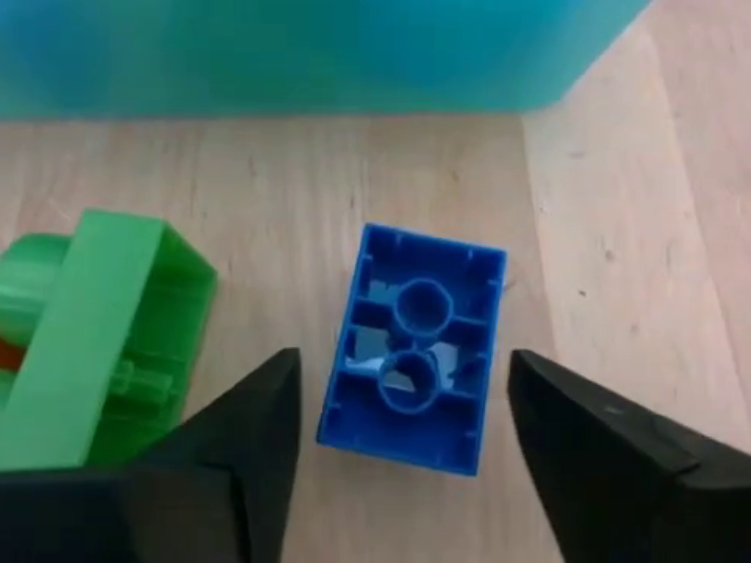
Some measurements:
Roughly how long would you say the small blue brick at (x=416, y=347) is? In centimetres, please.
4.6 centimetres, roughly.
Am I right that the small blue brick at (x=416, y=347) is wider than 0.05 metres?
No.
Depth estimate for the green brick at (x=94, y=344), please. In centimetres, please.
Close to 9.3 centimetres.
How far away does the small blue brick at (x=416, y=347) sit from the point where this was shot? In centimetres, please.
10.2 centimetres, roughly.
